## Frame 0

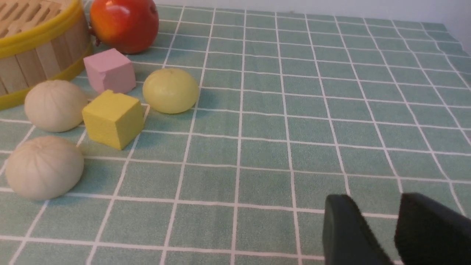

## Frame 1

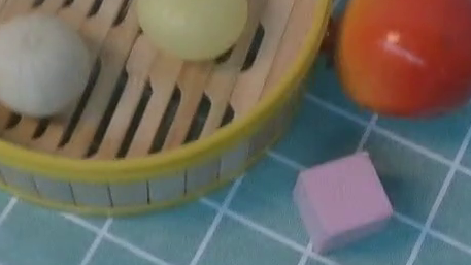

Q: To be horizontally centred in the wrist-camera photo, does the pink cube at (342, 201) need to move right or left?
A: left
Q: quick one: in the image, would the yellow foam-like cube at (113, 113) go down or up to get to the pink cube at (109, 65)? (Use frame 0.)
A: up
